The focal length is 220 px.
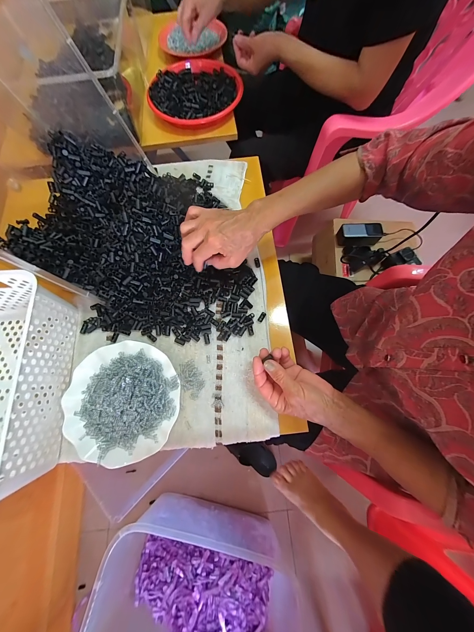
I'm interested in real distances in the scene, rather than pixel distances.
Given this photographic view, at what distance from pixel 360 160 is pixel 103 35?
0.969 m

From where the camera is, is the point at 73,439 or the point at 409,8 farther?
the point at 409,8

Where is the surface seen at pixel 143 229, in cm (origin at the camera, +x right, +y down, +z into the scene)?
(-16.7, -15.5, 39.2)

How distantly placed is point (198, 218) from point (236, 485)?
0.907 metres

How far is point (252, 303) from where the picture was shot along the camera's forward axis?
1.371ft

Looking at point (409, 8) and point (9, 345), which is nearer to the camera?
point (9, 345)

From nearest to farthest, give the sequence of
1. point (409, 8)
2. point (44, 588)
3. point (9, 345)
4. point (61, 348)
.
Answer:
point (61, 348) → point (9, 345) → point (409, 8) → point (44, 588)

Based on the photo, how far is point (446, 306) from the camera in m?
0.257

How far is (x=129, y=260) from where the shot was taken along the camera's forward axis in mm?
390

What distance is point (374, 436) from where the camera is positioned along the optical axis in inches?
12.19

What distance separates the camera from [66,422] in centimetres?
34.5

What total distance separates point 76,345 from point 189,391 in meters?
0.222

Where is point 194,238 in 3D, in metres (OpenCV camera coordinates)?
(-0.067, -0.122, 0.346)

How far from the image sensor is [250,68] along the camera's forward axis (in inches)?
22.37

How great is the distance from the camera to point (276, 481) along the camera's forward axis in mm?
590

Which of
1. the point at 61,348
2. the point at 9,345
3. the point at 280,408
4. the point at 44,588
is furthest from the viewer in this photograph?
the point at 44,588

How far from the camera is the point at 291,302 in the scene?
49.5cm

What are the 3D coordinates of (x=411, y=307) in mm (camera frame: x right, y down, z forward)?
(235, -11, 294)

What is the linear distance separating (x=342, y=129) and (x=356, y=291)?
0.421 meters

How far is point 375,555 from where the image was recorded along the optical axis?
413 mm

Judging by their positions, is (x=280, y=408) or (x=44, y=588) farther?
(x=44, y=588)

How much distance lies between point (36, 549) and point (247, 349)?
0.789 metres

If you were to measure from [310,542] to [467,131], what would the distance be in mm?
1022
